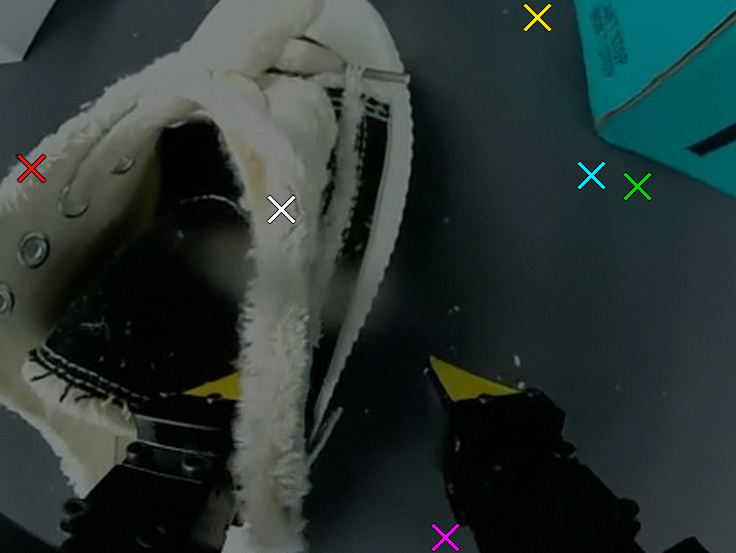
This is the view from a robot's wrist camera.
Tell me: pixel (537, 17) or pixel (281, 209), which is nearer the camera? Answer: pixel (281, 209)
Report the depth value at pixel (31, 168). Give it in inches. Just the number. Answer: 2.4
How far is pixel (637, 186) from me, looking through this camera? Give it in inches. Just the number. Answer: 6.2
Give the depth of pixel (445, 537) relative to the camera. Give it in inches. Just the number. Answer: 5.8
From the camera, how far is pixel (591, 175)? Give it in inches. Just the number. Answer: 6.2
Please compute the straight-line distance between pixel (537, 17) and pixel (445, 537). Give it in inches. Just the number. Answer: 10.8
